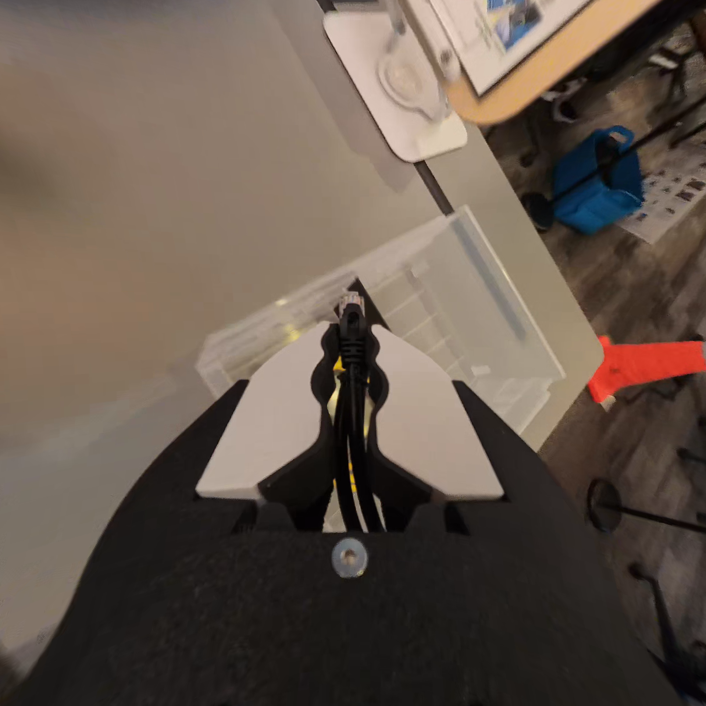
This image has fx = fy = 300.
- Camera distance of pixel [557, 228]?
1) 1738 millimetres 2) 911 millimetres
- 1
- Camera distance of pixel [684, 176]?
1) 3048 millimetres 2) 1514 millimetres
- 2
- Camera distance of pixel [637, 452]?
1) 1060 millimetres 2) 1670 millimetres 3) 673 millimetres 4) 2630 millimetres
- 2
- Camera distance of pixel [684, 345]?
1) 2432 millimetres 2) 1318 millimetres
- 2
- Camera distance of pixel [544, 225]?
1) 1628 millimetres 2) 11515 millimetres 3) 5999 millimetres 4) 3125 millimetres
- 1
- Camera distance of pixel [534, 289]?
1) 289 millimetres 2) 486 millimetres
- 2
